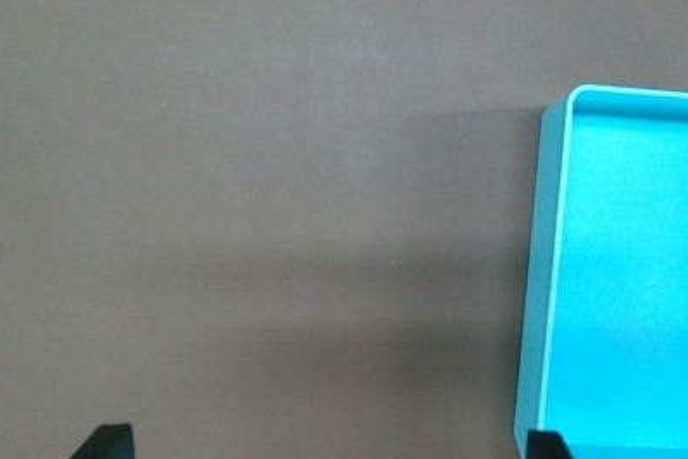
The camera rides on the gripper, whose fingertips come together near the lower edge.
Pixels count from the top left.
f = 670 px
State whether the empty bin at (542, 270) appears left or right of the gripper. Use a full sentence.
Relative to my fingers, the empty bin at (542, 270) is on my right.
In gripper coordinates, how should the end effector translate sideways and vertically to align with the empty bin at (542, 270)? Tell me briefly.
You'd move 143mm to the right and 36mm down.
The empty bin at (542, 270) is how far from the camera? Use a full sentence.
The z-distance from the camera to the empty bin at (542, 270) is 530mm.
